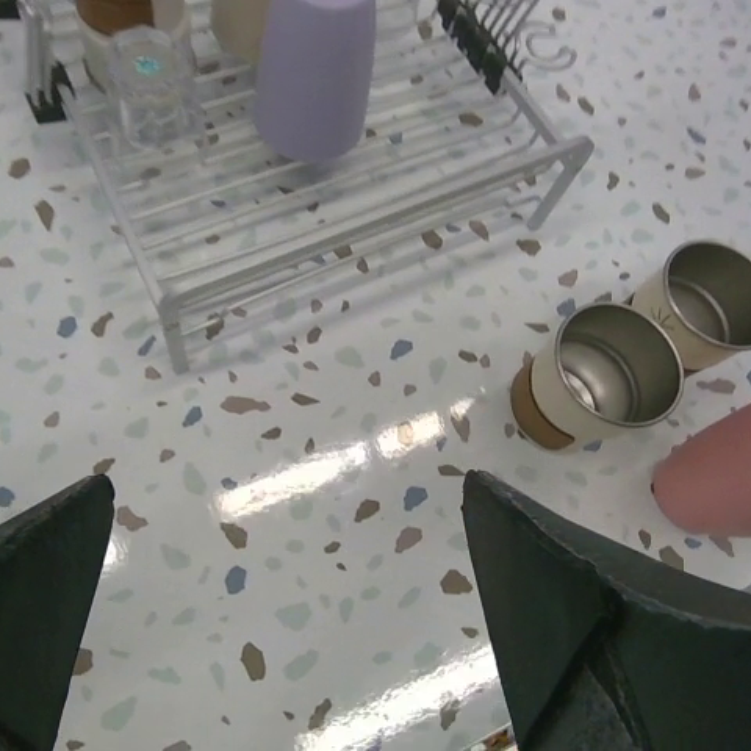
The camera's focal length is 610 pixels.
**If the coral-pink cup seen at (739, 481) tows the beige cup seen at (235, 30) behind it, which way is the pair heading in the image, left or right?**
right

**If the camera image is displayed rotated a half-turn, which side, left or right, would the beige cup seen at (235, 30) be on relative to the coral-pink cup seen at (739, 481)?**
right

